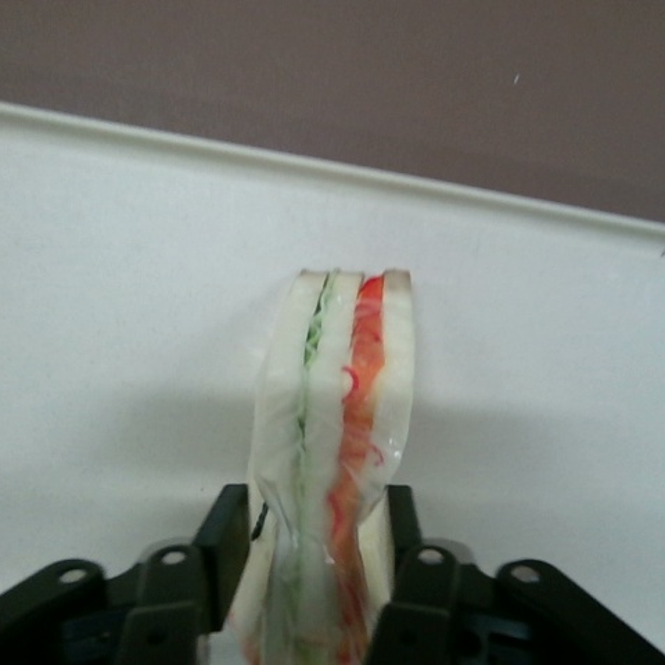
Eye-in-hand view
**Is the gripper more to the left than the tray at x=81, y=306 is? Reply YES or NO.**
NO

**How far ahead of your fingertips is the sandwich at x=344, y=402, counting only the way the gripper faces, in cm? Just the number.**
0.6

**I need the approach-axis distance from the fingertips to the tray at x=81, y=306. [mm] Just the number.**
58

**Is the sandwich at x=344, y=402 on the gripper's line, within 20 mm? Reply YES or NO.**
NO

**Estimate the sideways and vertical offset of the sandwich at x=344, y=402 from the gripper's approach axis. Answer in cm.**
right by 0.7; up by 3.3

